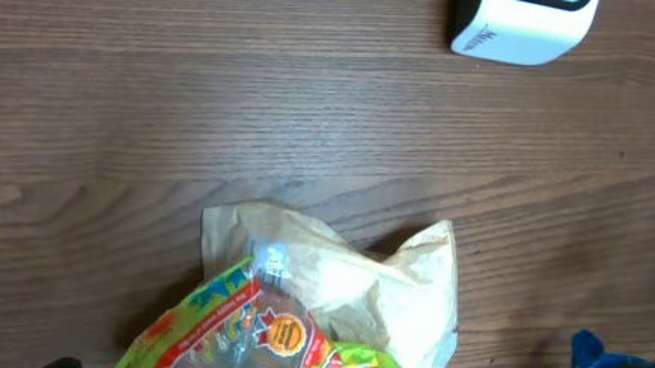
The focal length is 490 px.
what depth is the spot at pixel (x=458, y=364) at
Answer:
0.393 m
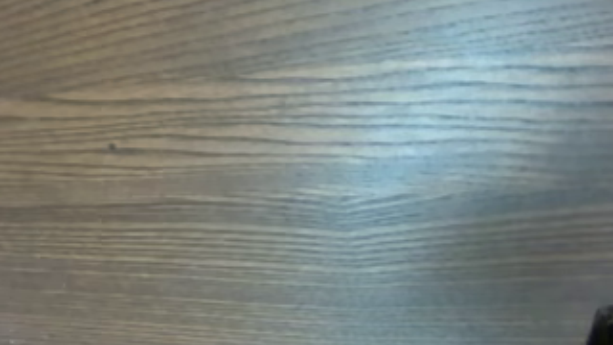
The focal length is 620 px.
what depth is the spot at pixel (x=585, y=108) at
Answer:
0.316 m
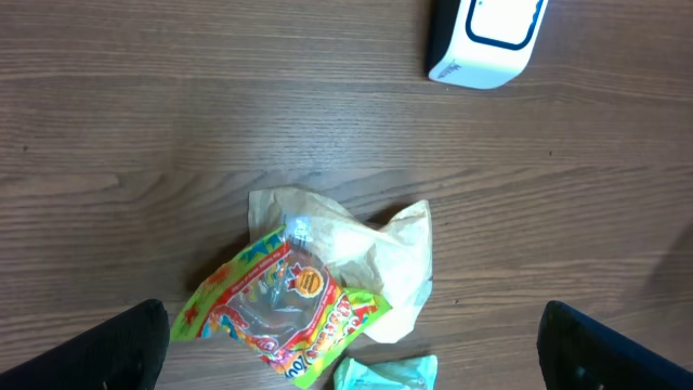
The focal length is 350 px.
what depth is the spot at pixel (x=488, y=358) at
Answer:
0.428 m
